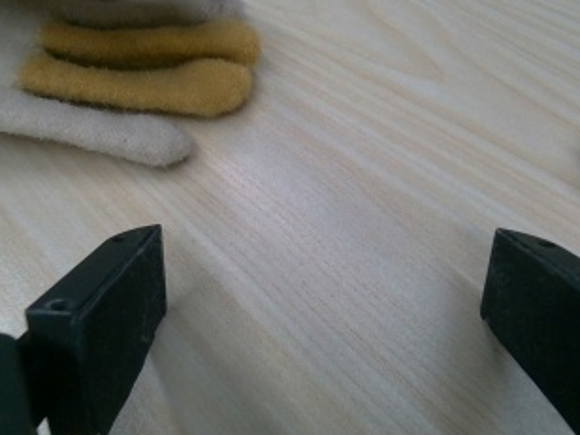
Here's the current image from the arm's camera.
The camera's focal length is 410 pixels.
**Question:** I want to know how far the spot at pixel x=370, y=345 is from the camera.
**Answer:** 99 mm

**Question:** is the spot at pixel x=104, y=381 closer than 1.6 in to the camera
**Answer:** no

